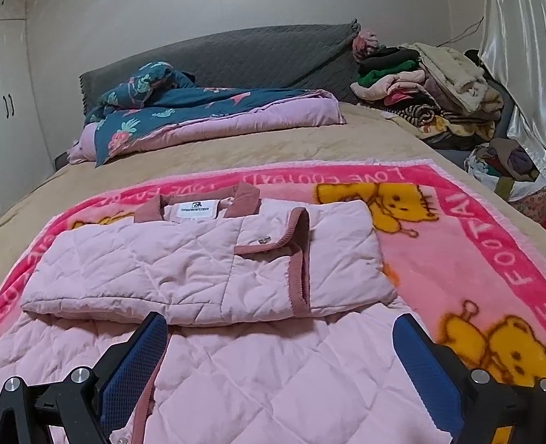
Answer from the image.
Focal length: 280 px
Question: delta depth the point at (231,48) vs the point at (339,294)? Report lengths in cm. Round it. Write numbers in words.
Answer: One hundred forty-one centimetres

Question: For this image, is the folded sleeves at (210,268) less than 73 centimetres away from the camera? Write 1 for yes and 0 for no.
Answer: 1

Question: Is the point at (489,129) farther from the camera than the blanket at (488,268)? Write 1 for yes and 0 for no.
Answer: 1

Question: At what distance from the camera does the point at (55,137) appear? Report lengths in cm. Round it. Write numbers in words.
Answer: One hundred ninety-nine centimetres

